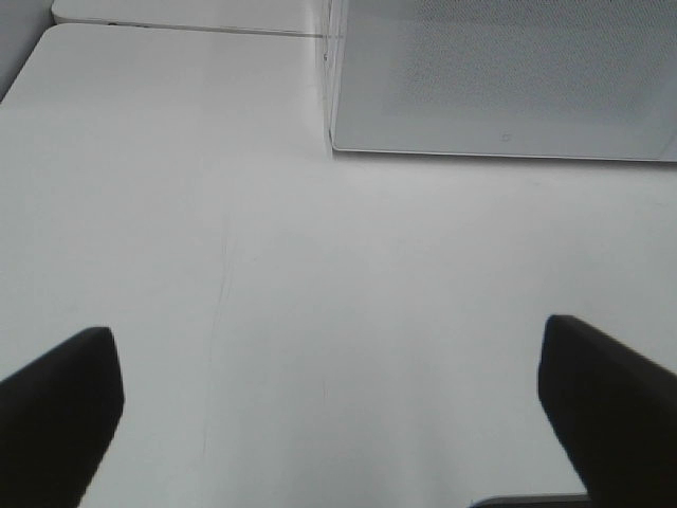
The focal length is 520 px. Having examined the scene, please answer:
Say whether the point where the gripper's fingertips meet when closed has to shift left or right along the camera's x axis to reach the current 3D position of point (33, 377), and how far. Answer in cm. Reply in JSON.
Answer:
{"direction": "left", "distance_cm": 5.3}

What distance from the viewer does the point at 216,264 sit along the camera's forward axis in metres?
0.446

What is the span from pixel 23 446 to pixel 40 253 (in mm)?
409

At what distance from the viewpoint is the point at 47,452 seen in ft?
0.302

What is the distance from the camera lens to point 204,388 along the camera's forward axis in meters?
0.372

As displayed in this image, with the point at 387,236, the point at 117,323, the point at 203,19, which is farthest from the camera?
the point at 203,19

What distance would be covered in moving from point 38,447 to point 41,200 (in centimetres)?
45.5

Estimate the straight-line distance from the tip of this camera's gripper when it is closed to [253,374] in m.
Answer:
0.277

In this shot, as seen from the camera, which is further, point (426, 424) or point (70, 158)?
point (70, 158)

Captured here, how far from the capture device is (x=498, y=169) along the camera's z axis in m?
0.547

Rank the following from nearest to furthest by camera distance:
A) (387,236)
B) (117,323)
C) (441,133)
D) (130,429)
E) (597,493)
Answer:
(597,493) < (130,429) < (117,323) < (387,236) < (441,133)

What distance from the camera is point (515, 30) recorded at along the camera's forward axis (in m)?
0.445

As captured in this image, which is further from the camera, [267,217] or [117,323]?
[267,217]

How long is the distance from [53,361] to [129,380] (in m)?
0.301

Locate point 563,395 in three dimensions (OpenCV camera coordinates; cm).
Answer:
(4.8, 3.5, 11.3)

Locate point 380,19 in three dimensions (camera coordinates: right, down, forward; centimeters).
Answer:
(3.5, -17.1, 42.5)

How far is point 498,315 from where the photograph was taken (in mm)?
428

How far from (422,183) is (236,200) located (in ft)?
0.609

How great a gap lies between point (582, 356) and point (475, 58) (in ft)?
1.329

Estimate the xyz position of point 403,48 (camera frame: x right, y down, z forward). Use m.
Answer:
(0.058, -0.157, 0.451)

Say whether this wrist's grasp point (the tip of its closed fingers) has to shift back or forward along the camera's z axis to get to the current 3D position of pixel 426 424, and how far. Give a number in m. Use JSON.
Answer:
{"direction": "forward", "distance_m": 0.243}

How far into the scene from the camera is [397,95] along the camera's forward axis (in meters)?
0.487

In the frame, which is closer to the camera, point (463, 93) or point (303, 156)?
point (463, 93)

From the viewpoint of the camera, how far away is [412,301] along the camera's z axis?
43.2 cm

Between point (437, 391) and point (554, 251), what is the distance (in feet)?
0.608

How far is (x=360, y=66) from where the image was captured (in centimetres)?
46.0

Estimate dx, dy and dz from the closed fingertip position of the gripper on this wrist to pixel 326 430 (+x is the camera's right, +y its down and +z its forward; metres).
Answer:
(-0.007, 0.104, 0.236)
